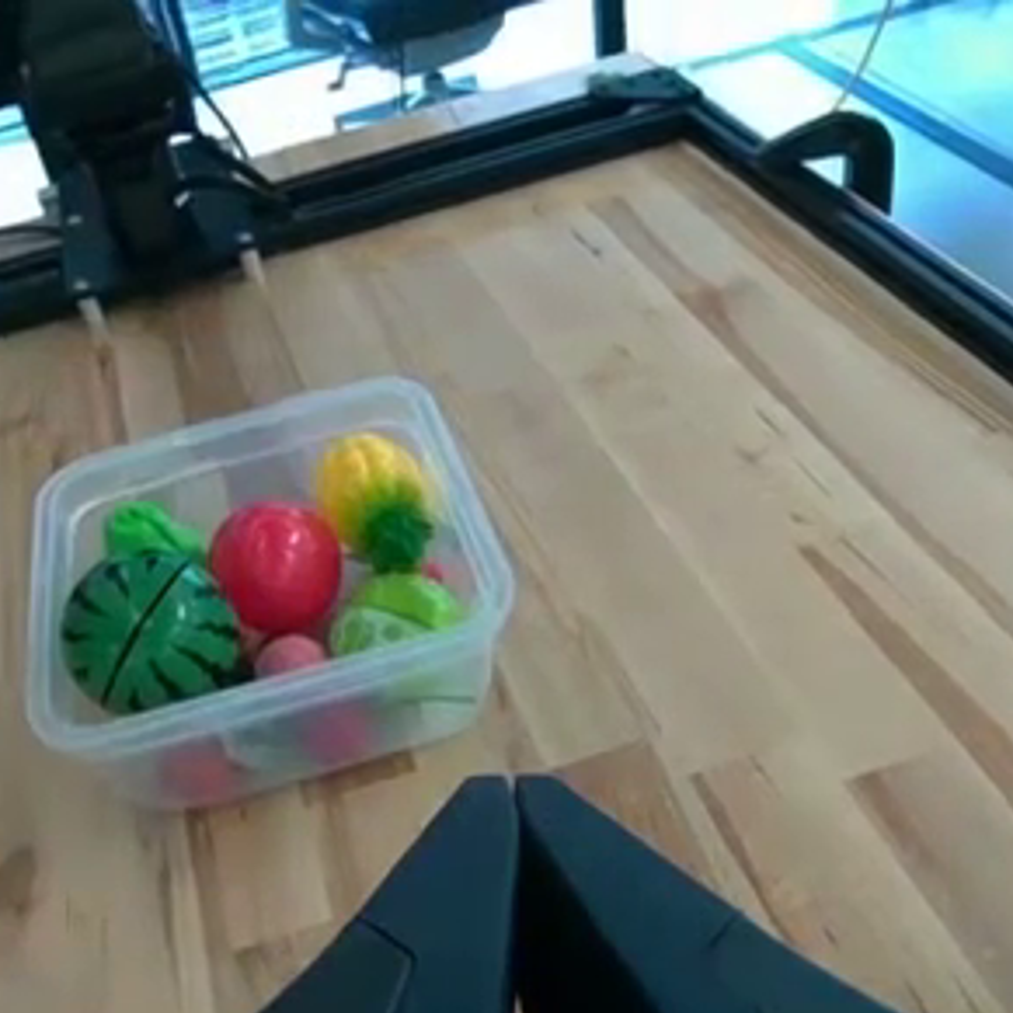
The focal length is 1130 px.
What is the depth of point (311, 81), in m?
2.999
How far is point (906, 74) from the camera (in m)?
2.915
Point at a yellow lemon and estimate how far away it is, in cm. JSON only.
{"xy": [363, 471], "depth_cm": 45.3}
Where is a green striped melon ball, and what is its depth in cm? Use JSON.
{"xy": [140, 628], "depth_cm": 38.4}
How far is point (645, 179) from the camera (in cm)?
72.2
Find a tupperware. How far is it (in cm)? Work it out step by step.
Pixel: (325, 753)
Edges: (26, 667), (497, 529)
Size in the image = sqrt((497 - 26)^2 + (667 - 529)^2) = 491 px
Physical size: about 17.2 cm
Depth = focal length * physical size / size in the image = 1130 * 17.2 / 491 = 39.6 cm
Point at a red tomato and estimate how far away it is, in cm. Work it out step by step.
Pixel: (276, 569)
Edges: (276, 503), (276, 635)
Size in the image = 635 - 503 = 132 px
Physical size: about 5.4 cm
Depth = focal length * physical size / size in the image = 1130 * 5.4 / 132 = 46.2 cm
